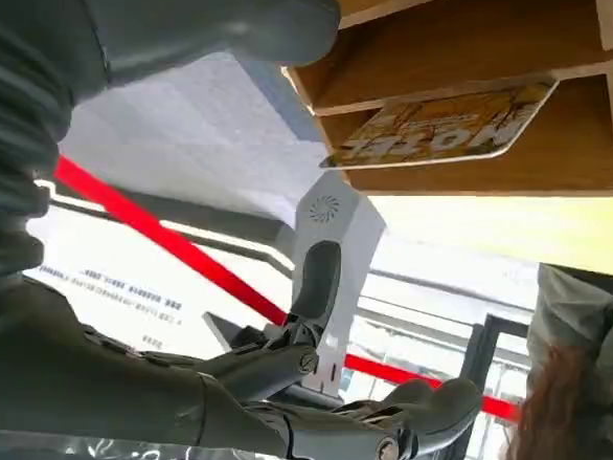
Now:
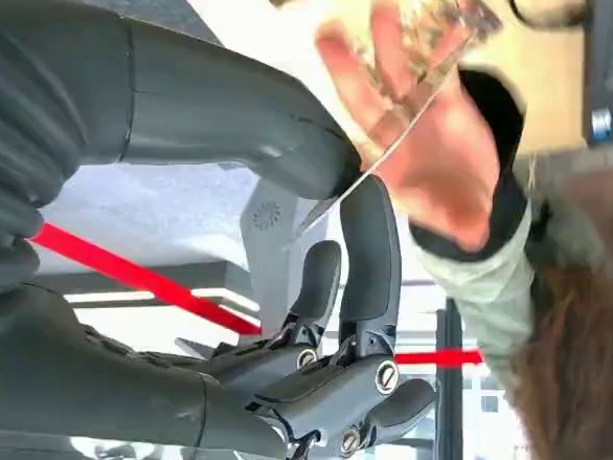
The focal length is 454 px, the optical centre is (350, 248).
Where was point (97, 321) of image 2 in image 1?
[150, 244]
